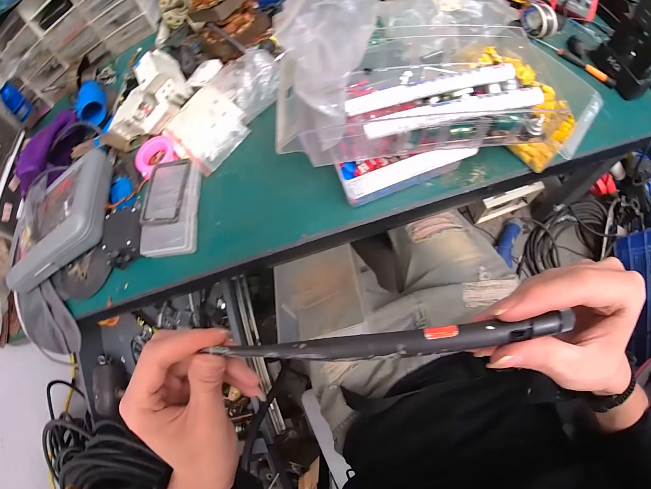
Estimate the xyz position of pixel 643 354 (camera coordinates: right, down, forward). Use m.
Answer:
(1.044, 0.391, 0.629)

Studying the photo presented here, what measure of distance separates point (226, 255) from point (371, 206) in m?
0.146

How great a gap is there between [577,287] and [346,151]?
18.5cm

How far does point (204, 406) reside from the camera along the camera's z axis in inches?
6.24

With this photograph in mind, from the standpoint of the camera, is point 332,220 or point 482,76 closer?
point 482,76

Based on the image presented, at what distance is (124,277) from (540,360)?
1.252 feet

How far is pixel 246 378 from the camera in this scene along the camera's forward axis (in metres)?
0.184

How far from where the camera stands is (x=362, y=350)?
137 mm

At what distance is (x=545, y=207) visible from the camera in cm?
93.7

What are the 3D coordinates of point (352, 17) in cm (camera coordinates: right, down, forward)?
(1.3, -14.9, 17.4)

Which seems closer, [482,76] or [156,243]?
[482,76]

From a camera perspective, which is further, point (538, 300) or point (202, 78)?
point (202, 78)

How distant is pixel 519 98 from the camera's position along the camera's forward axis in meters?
0.194

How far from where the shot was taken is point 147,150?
333 mm

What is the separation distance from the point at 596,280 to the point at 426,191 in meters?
0.192

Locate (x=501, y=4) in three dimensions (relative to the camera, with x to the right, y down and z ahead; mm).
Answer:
(208, -299, 272)

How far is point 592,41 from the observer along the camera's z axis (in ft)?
1.000

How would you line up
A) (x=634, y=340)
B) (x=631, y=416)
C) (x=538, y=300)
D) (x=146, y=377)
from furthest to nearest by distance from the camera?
1. (x=634, y=340)
2. (x=631, y=416)
3. (x=146, y=377)
4. (x=538, y=300)

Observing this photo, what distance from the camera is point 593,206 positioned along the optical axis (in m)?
0.881

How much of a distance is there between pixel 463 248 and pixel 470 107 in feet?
1.050

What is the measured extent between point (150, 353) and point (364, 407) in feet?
1.055

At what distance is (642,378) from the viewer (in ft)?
1.691

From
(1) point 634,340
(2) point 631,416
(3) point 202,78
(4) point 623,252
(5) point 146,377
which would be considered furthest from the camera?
(4) point 623,252
